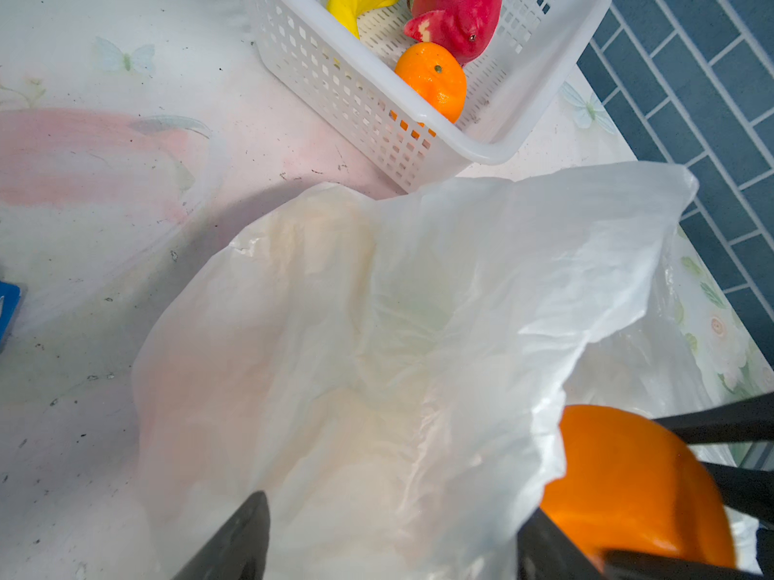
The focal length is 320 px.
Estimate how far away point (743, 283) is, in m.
0.486
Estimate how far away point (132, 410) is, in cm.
20.3
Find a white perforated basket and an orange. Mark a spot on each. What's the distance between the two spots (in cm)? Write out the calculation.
White perforated basket: pixel (372, 107), depth ≈ 24.5 cm
Orange: pixel (430, 71), depth ≈ 28.7 cm
Offset across the image ≈ 7.4 cm
Depth offset = 28.7 - 24.5 = 4.2 cm
Total distance = √(offset across the image² + depth offset²) = √(7.4² + 4.2²) = 8.5 cm
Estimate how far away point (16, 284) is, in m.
0.201
